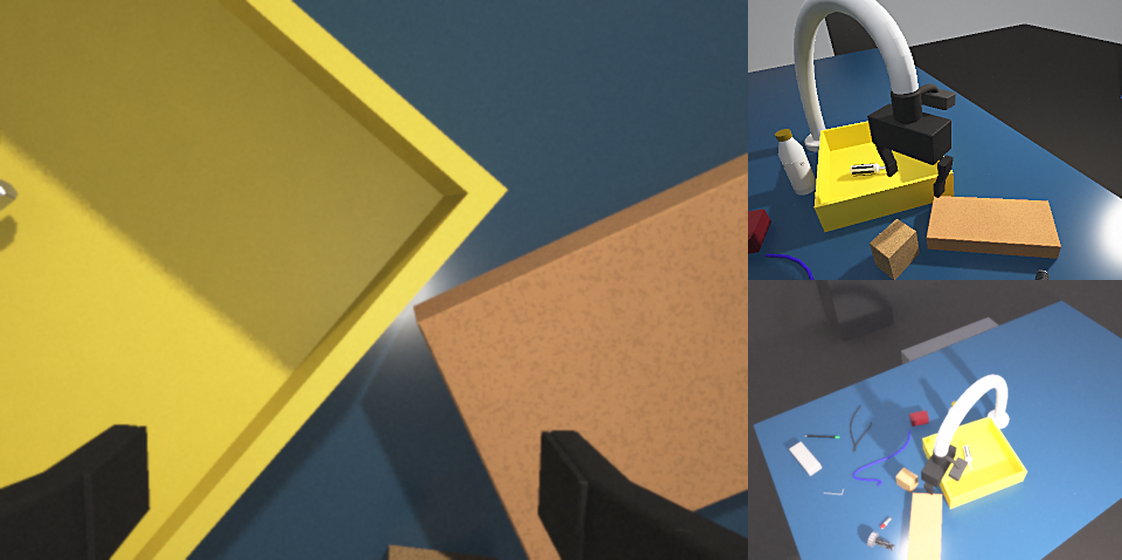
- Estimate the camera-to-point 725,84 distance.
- I'd say 0.206 meters.
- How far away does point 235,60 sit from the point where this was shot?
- It's about 0.207 meters away.
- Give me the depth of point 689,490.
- I'd estimate 0.194 meters.
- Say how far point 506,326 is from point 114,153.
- Approximately 0.161 meters.
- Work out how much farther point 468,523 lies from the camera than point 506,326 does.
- Point 468,523 is farther by 0.046 meters.
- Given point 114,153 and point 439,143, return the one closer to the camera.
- Point 439,143 is nearer the lens.
